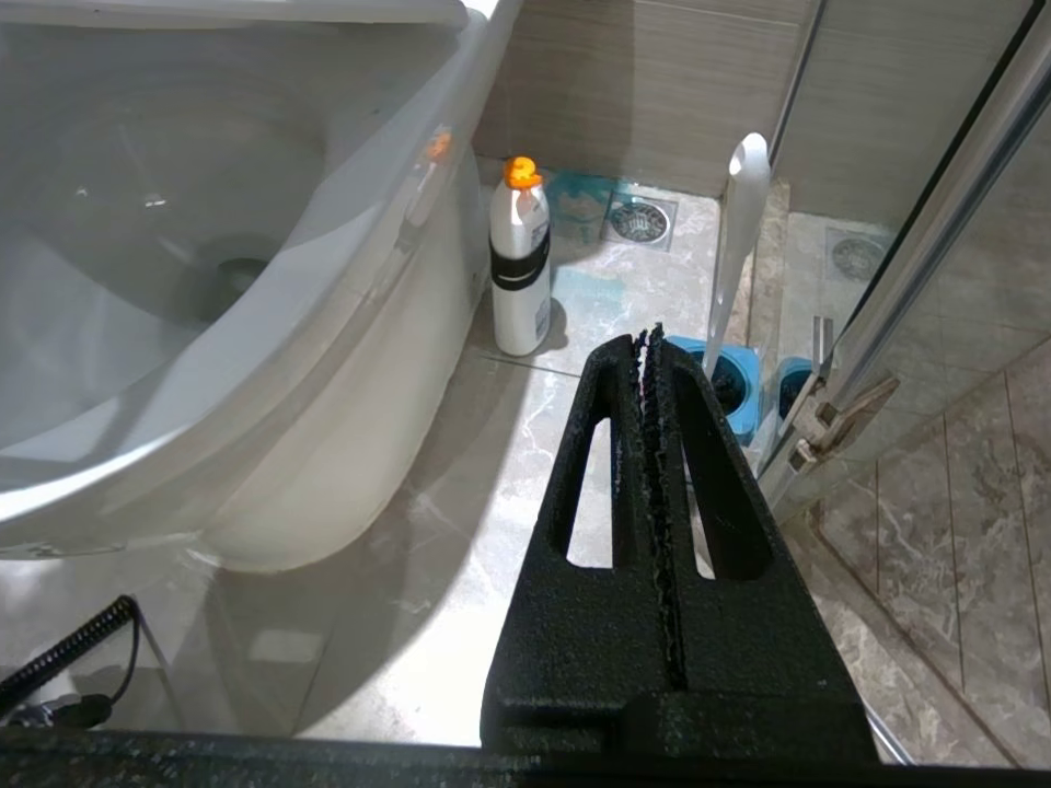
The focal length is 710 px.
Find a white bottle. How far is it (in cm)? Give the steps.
Pixel: (521, 263)
Opposite edges: (491, 256), (549, 256)
Apparent span = 549 - 491 = 58 px
Real span: about 5.8 cm
Distance = focal length * real span / apparent span = 710 * 5.8 / 58 = 71.0 cm
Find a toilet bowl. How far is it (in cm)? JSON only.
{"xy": [64, 275], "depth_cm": 55.5}
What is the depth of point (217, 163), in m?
0.602
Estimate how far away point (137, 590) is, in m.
0.680
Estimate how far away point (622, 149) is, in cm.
96.4
